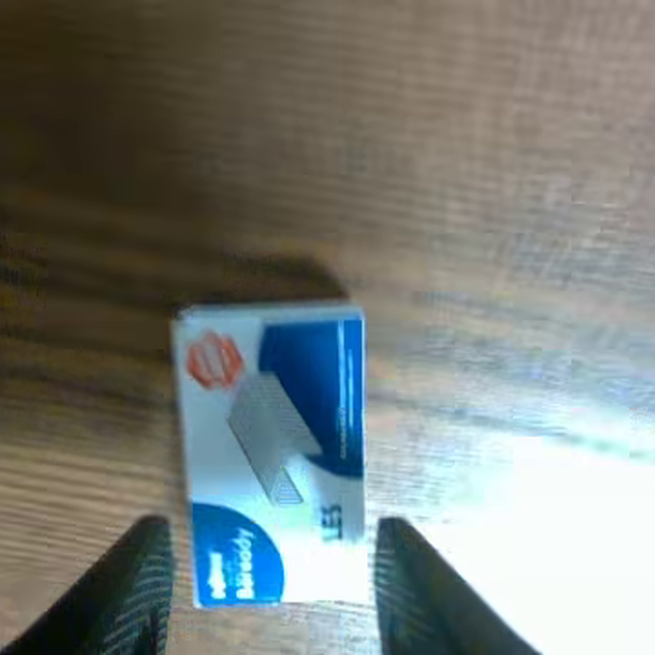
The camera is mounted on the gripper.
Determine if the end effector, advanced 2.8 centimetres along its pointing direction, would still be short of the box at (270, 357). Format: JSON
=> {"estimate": false}
